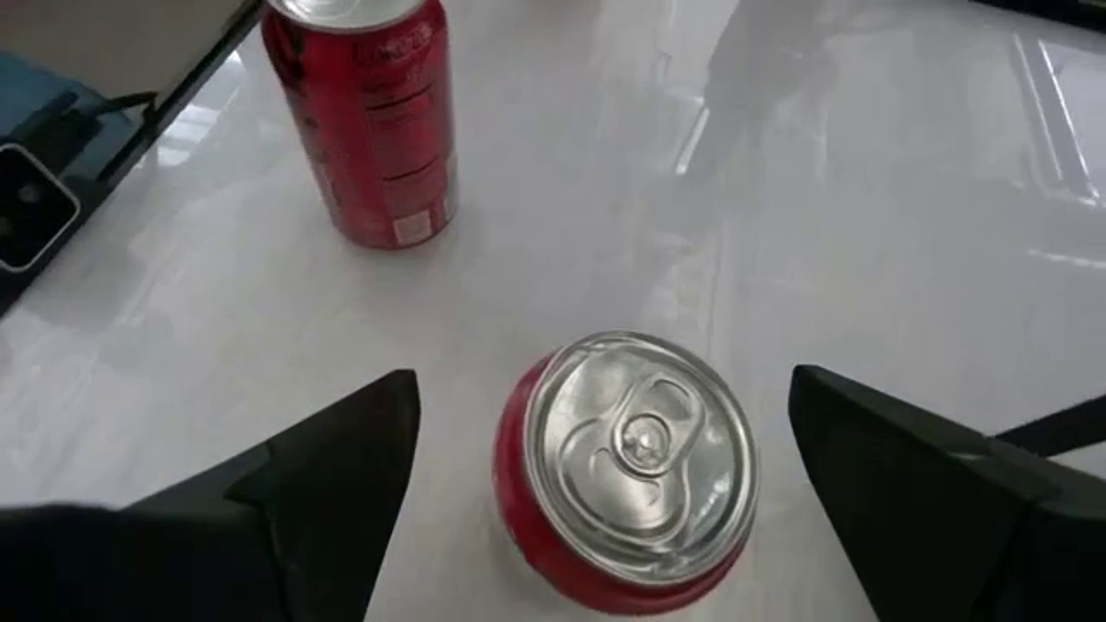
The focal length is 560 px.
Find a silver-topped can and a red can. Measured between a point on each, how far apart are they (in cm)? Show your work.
Silver-topped can: at (628, 476), depth ≈ 12.1 cm
Red can: at (358, 52), depth ≈ 18.2 cm
Gap across the image ≈ 14.3 cm
Depth gap = 18.2 − 12.1 = 6.1 cm
Distance = √(gap across the image² + depth gap²) = √(14.3² + 6.1²) = 15.5 cm
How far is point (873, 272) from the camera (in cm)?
31.0
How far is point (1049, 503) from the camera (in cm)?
6.3
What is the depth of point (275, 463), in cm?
6.7
